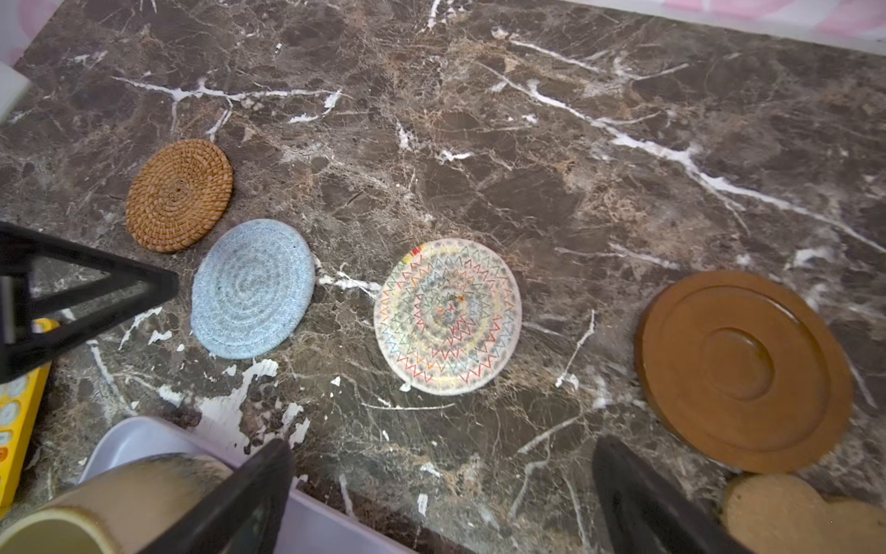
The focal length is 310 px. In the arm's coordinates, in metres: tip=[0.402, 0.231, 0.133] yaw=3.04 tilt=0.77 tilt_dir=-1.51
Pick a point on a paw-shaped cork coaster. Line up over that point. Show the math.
Paw-shaped cork coaster: pixel (780, 518)
Where the gripper would land: (464, 410)
Error right in the image ≈ 0.173 m
Error up in the image ≈ -0.049 m
Image right, in the arm's axes = (cos(yaw), sin(yaw)) = (cos(3.04), sin(3.04)) = (-0.995, 0.101)
Image up, in the arm's axes = (-sin(yaw), cos(yaw)) = (-0.101, -0.995)
Move = error right × image right + error up × image up = 0.173 × (-0.995, 0.101) + (-0.049) × (-0.101, -0.995) = (-0.167, 0.066) m
Goal = tip + move = (0.402, 0.231) + (-0.167, 0.066) = (0.235, 0.297) m
Distance to move = √((-0.167)² + 0.066²) = 0.180 m
Lined up before the move (within 0.02 m)? 0.180 ≥ 0.02, so no
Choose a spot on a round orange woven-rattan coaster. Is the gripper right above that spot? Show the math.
Round orange woven-rattan coaster: pixel (180, 189)
Where the gripper would land: (464, 410)
Error right in the image ≈ -0.256 m
Error up in the image ≈ 0.176 m
Image right, in the arm's axes = (cos(yaw), sin(yaw)) = (cos(3.04), sin(3.04)) = (-0.995, 0.101)
Image up, in the arm's axes = (-sin(yaw), cos(yaw)) = (-0.101, -0.995)
Move = error right × image right + error up × image up = -0.256 × (-0.995, 0.101) + 0.176 × (-0.101, -0.995) = (0.237, -0.201) m
Goal = tip + move = (0.402, 0.231) + (0.237, -0.201) = (0.639, 0.030) m
Distance to move = √(0.237² + (-0.201)²) = 0.311 m
Lined up (within 0.02 m)? 0.311 ≥ 0.02, so no
